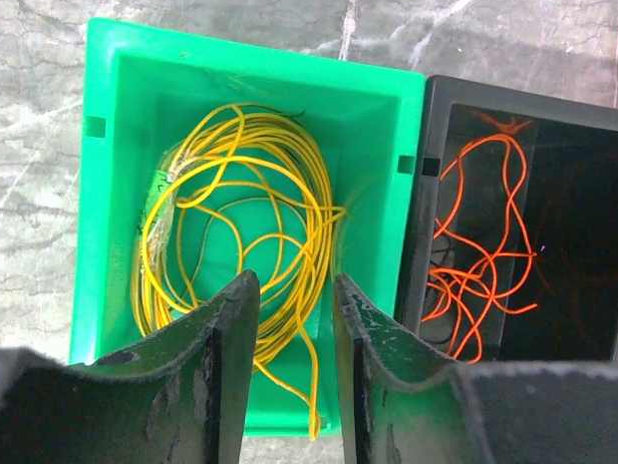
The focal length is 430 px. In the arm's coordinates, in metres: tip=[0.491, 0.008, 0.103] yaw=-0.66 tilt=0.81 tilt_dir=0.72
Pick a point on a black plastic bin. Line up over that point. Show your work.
Black plastic bin: at (597, 150)
Going straight down, the gripper lands at: (270, 243)
Gap right in the image ≈ 0.161 m
Gap up in the image ≈ 0.050 m
Image right, in the arm's axes = (cos(yaw), sin(yaw)) = (cos(-0.66), sin(-0.66)) = (0.790, -0.613)
Image up, in the arm's axes = (-sin(yaw), cos(yaw)) = (0.613, 0.790)
Move = gap right × image right + gap up × image up = 0.161 × (0.790, -0.613) + 0.050 × (0.613, 0.790) = (0.158, -0.059) m
New position = tip + move = (0.491, 0.008) + (0.158, -0.059) = (0.649, -0.051) m
Length of the move = √(0.158² + (-0.059)²) = 0.169 m
Lined up to begin with (within 0.02 m)? 0.169 ≥ 0.02, so no
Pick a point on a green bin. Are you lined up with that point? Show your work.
Green bin: at (265, 77)
Going straight down, the gripper lands at: (270, 243)
Gap right in the image ≈ -0.009 m
Gap up in the image ≈ 0.070 m
Image right, in the arm's axes = (cos(yaw), sin(yaw)) = (cos(-0.66), sin(-0.66)) = (0.790, -0.613)
Image up, in the arm's axes = (-sin(yaw), cos(yaw)) = (0.613, 0.790)
Move = gap right × image right + gap up × image up = -0.009 × (0.790, -0.613) + 0.070 × (0.613, 0.790) = (0.036, 0.061) m
New position = tip + move = (0.491, 0.008) + (0.036, 0.061) = (0.527, 0.069) m
Length of the move = √(0.036² + 0.061²) = 0.071 m
Lined up (within 0.02 m)? 0.071 ≥ 0.02, so no
